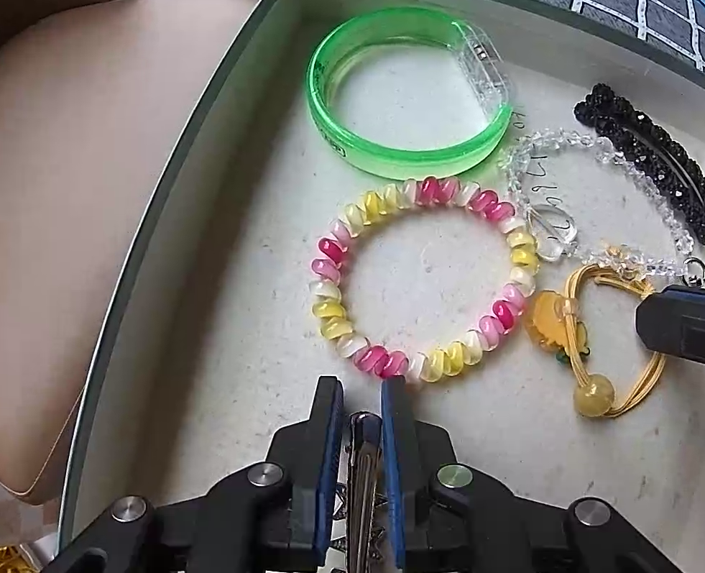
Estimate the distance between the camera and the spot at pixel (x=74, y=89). It's 32.4 centimetres away.
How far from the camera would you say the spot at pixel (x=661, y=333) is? The spot at pixel (x=661, y=333) sits about 11.6 centimetres away.
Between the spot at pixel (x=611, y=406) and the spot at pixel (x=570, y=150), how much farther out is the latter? Roughly 2.9 centimetres farther from the camera.
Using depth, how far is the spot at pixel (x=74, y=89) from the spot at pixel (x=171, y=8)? About 12.2 centimetres apart.
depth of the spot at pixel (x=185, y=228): Close to 13.2 centimetres.
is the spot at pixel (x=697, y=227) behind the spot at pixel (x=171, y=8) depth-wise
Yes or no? no
